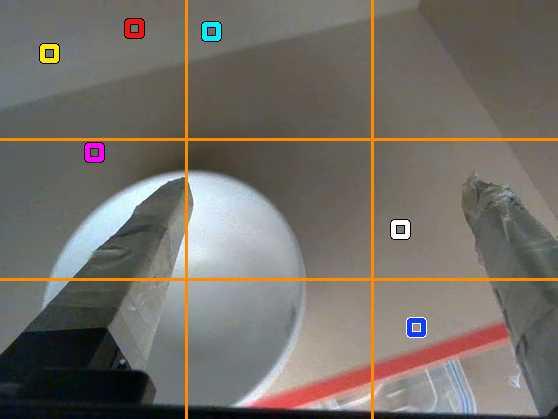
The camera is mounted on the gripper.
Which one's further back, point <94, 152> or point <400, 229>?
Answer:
point <94, 152>
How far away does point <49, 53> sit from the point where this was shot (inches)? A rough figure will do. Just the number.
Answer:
11
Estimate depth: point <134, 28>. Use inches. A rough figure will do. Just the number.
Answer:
11
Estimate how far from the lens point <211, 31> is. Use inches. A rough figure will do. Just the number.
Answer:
12
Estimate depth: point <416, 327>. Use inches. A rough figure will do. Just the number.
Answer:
8
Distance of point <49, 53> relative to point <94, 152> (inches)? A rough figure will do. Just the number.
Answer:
3
